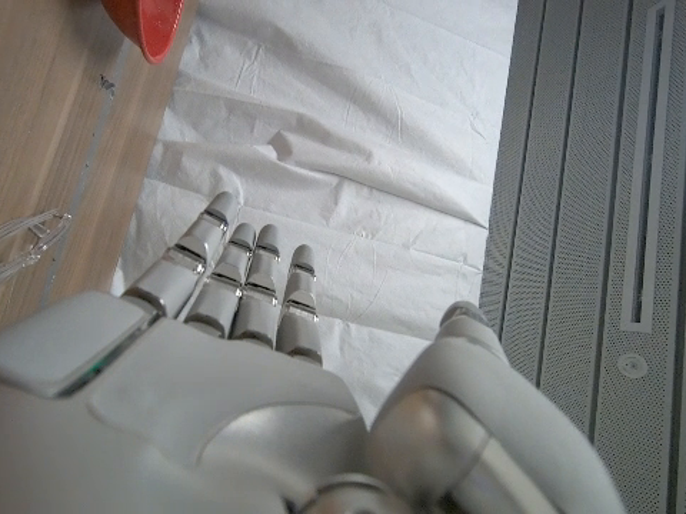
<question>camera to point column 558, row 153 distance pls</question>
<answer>About 162.6 centimeters</answer>
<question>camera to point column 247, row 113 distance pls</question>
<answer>About 67.6 centimeters</answer>
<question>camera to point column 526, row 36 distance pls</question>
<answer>About 194.1 centimeters</answer>
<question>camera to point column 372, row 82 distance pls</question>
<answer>About 81.5 centimeters</answer>
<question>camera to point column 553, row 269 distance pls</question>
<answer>About 149.4 centimeters</answer>
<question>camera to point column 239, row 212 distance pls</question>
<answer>About 67.7 centimeters</answer>
